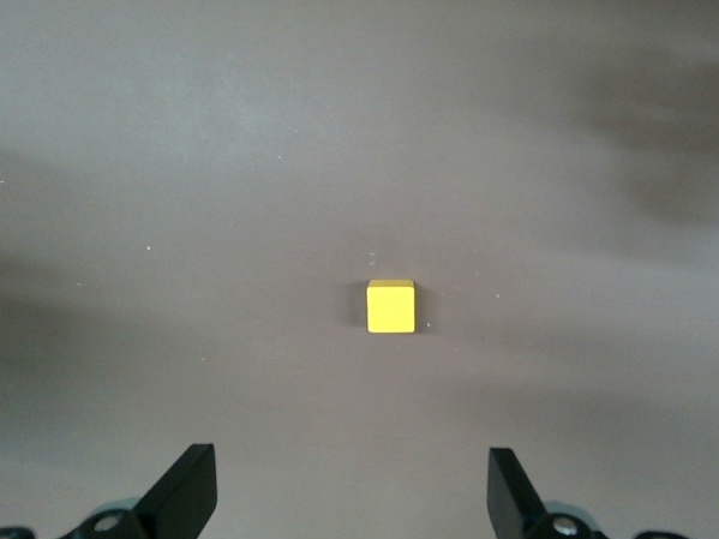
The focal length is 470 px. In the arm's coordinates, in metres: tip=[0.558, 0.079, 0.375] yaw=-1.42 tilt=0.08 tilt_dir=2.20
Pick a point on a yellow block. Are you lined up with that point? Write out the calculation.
Yellow block: pixel (390, 297)
Going straight down, the gripper lands at: (396, 297)
Error right in the picture ≈ -0.006 m
Error up in the picture ≈ 0.001 m
Picture right, in the arm's axes = (cos(yaw), sin(yaw)) = (cos(-1.42), sin(-1.42)) = (0.150, -0.989)
Picture up, in the arm's axes = (-sin(yaw), cos(yaw)) = (0.989, 0.150)
Move = error right * picture right + error up * picture up = -0.006 * (0.150, -0.989) + 0.001 * (0.989, 0.150) = (0.000, 0.006) m
Goal = tip + move = (0.558, 0.079) + (0.000, 0.006) = (0.558, 0.085) m
Distance to move = sqrt(0.000^2 + 0.006^2) = 0.006 m
Lined up (within 0.02 m)? 0.006 < 0.02, so yes
